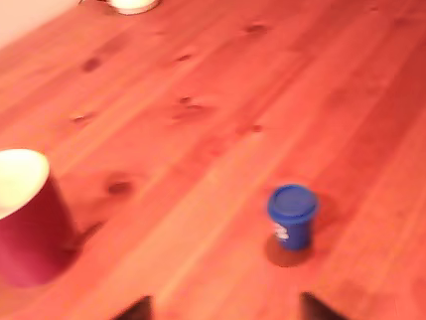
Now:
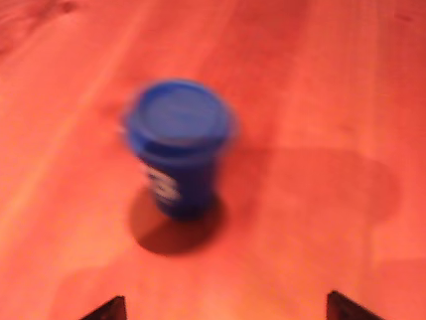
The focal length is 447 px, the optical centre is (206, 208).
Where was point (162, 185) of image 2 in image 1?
[280, 232]
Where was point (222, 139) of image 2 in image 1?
[306, 213]
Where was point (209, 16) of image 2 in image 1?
[337, 137]
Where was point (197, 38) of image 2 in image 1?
[326, 151]
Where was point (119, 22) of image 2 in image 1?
[283, 139]
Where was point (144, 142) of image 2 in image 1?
[273, 212]
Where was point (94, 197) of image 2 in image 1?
[250, 234]
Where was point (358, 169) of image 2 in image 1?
[398, 238]
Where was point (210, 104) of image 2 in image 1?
[304, 197]
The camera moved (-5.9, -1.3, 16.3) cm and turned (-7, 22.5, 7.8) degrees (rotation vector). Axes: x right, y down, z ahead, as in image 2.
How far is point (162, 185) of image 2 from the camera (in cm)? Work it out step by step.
Match in image 1: (280, 232)
Lens distortion: small
Without the rotation = (280, 232) rotated by (7, -22.5, -7.8) degrees = (101, 179)
Shift in x = 101 − 162 = -61 px
Pixels from centre = 101 − 206 = -105 px
Depth = (focal length × move right − pixels from centre × move ahead) / shift = (447 × (-5.9) − (-105) × 16.3) / (-61) = (-2637.3 − (-1711.5)) / (-61) = -925.8 / (-61) = 15.2 cm
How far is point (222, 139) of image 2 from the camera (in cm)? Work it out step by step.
Match in image 1: (306, 213)
Lens distortion: small
Without the rotation = (306, 213) rotated by (7, -22.5, -7.8) degrees = (124, 156)
Shift in x = 124 − 222 = -98 px
Pixels from centre = 124 − 206 = -82 px
Depth = (focal length × move right − pixels from centre × move ahead) / shift = (447 × (-5.9) − (-82) × 16.3) / (-98) = (-2637.3 − (-1336.6)) / (-98) = -1300.7 / (-98) = 13.3 cm
